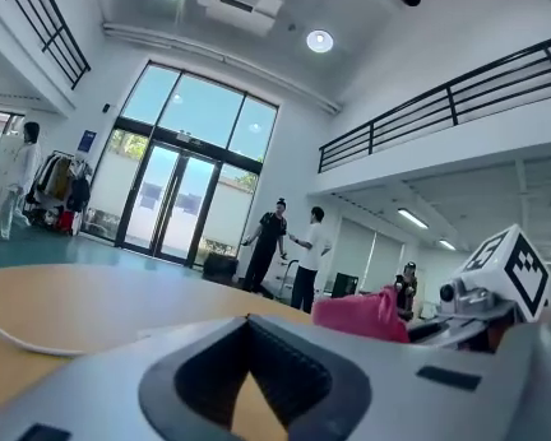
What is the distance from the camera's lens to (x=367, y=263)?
5.51 meters

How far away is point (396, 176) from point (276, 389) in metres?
3.62

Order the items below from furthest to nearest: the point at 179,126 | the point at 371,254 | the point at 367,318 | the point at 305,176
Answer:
the point at 371,254 > the point at 305,176 > the point at 179,126 > the point at 367,318

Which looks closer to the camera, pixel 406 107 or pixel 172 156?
pixel 406 107

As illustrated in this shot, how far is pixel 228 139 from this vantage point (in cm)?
416.8

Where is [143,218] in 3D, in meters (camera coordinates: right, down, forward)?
(-2.719, -0.041, 3.433)

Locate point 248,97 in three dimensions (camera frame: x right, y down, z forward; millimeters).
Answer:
(-615, -3096, 4318)

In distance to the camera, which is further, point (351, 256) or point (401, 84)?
point (351, 256)

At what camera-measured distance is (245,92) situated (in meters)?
4.27

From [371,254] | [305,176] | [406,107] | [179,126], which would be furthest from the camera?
[371,254]

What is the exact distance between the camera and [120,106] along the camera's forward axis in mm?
2850

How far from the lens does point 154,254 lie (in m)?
3.53

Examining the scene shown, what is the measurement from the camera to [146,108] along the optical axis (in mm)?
3317

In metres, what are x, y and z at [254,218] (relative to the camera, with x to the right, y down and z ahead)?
(-0.461, -0.043, 4.230)

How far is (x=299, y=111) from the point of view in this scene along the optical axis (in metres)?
4.63

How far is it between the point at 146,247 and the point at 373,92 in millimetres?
5894

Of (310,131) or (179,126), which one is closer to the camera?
(179,126)

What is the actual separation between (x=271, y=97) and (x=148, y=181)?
3558mm

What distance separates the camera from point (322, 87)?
4.57 metres

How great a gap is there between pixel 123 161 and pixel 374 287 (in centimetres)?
742.3

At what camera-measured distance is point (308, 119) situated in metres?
4.74

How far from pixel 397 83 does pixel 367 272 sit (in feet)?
15.81

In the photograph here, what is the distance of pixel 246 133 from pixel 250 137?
0.13 metres
